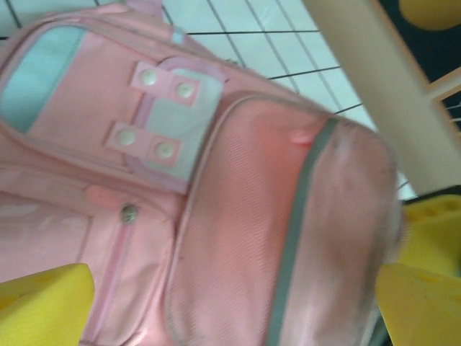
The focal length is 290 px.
<question>Which side, right or left, should the arm veer to avoid clipping the pink buckle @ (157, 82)?</question>
<answer>right</answer>
<question>With the camera's leftward direction counted as positive, is the sideways correction the gripper needs to line up with the pink buckle negative or positive?</question>
<answer>positive</answer>
